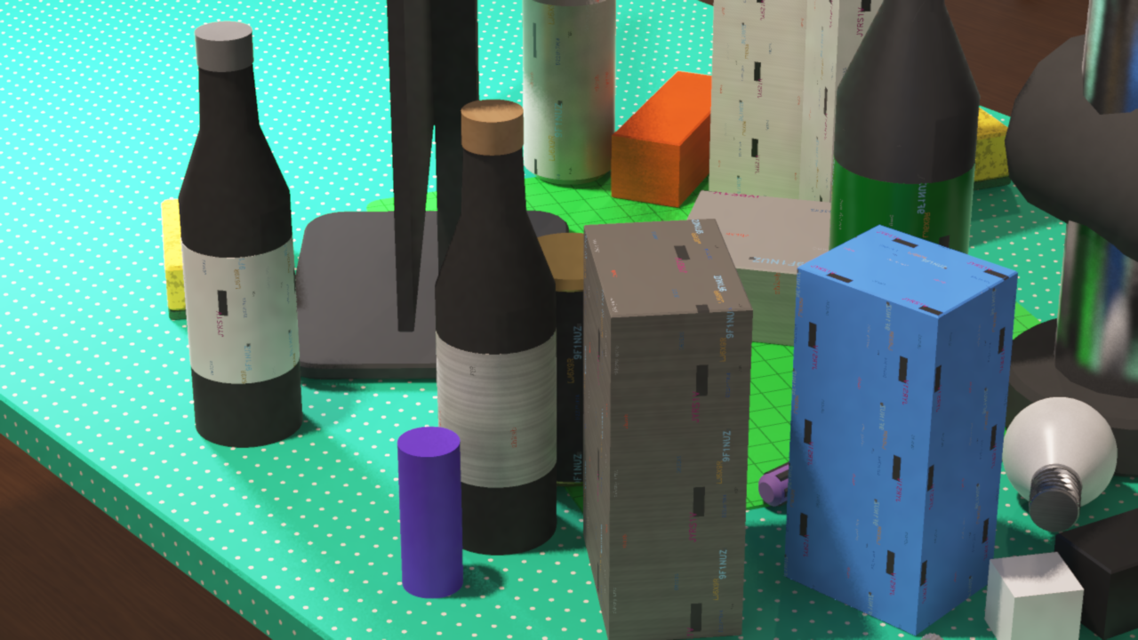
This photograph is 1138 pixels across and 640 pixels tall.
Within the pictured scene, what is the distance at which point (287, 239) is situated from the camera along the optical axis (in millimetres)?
1346

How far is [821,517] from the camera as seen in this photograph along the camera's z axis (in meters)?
1.229

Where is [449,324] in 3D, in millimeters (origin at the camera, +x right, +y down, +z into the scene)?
(-59, 2, 1232)

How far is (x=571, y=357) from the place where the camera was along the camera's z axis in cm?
129.8

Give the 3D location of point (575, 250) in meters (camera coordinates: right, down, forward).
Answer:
(0.003, -0.037, 1.315)

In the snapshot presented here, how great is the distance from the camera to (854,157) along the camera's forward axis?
1331mm

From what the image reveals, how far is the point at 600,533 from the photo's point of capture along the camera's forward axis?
1216 millimetres

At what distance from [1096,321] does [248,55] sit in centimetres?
47.0

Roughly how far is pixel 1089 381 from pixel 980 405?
0.622ft

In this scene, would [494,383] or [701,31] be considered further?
[701,31]

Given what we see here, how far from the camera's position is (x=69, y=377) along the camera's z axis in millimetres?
1454

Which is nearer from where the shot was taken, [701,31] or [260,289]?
[260,289]

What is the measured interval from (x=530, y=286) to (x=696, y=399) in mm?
117

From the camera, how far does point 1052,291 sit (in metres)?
1.555

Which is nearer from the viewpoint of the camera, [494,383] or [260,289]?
[494,383]

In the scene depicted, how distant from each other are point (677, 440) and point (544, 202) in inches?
21.04

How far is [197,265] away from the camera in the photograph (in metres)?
1.337
